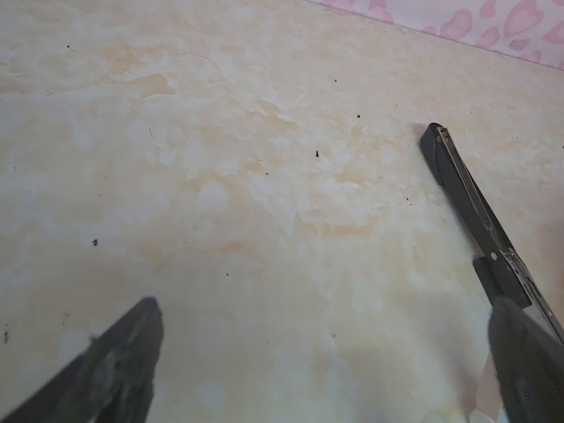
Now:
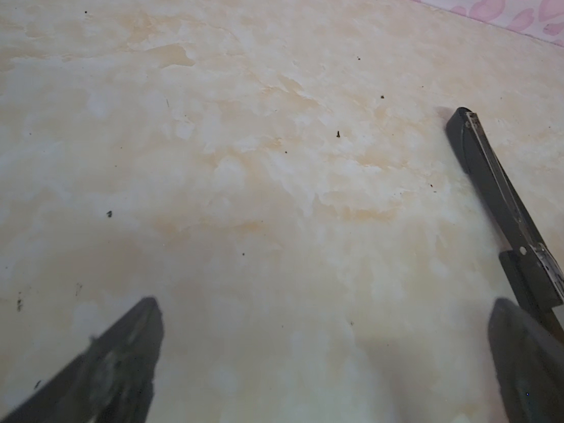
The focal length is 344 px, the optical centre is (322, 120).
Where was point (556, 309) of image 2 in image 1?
[526, 310]
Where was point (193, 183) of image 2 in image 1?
[177, 208]
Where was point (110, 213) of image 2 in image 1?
[95, 241]
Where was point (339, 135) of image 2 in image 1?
[318, 154]
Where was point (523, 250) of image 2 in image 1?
[494, 255]
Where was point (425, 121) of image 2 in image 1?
[400, 137]
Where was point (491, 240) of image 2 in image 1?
[465, 248]
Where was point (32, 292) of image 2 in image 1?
[19, 323]
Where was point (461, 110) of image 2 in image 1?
[432, 126]
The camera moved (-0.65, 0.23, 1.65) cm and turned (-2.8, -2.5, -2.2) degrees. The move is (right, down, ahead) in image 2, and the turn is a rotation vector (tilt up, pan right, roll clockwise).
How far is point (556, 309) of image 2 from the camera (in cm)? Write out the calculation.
Match in image 1: (526, 310)
Lens distortion: small, but non-square pixels can throw off triangulation
Depth: about 26.4 cm
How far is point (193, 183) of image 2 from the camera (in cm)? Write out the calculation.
Match in image 1: (177, 208)
Lens distortion: small, but non-square pixels can throw off triangulation
Depth: about 25.5 cm
